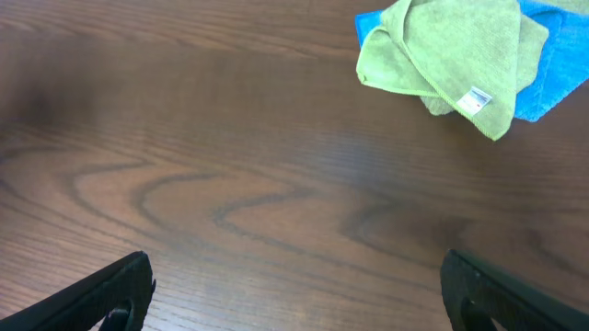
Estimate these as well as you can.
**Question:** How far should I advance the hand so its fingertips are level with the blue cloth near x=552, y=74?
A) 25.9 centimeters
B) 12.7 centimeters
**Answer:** A)

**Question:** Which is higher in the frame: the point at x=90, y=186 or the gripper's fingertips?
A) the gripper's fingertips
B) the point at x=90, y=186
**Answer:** B)

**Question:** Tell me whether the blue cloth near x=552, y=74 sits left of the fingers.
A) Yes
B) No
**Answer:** B)

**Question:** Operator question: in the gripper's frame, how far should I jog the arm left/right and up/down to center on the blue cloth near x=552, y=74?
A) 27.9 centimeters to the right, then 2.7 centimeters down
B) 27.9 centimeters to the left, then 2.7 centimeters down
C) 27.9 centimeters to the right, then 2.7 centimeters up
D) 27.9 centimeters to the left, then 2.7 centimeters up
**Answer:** C)

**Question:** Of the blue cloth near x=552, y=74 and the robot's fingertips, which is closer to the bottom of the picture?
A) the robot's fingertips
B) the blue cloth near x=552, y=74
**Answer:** A)

